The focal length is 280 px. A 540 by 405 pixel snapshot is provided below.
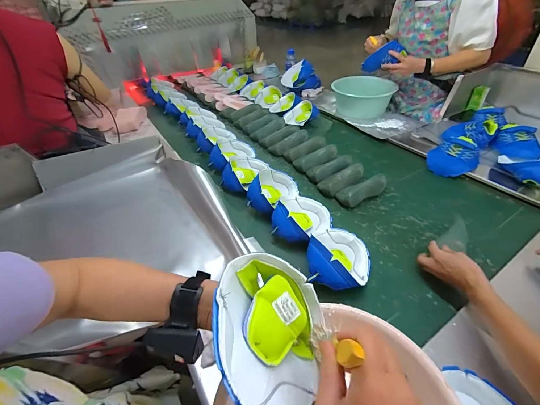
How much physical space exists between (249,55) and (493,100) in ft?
5.491

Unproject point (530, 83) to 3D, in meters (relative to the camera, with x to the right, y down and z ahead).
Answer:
(1.238, -0.568, 1.289)

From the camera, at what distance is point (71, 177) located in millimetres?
918

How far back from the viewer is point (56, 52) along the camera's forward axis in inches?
34.11

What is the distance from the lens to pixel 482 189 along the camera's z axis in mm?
937

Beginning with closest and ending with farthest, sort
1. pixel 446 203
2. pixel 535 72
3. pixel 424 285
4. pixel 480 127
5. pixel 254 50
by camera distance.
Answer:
pixel 424 285
pixel 446 203
pixel 480 127
pixel 535 72
pixel 254 50

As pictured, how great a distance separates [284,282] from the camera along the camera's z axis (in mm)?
327

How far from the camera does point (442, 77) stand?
1273 millimetres

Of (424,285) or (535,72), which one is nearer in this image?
(424,285)

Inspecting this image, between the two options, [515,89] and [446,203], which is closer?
[446,203]

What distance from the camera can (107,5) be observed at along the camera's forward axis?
1629mm

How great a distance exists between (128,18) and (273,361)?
7.049ft

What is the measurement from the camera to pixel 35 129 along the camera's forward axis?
33.51 inches

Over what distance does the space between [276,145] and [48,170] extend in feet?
2.613

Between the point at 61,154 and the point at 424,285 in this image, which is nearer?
the point at 424,285

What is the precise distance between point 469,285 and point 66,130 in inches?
45.80

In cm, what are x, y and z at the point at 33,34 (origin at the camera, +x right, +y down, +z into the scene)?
(-71.1, -50.9, 82.2)

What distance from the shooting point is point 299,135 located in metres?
1.165

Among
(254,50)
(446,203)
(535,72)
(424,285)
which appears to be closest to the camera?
(424,285)

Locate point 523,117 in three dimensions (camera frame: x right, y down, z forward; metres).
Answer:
(1.222, -0.413, 1.317)

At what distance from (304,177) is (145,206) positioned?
555 mm

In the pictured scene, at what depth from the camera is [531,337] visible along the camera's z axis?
430 mm

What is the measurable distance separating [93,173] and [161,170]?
0.217 m
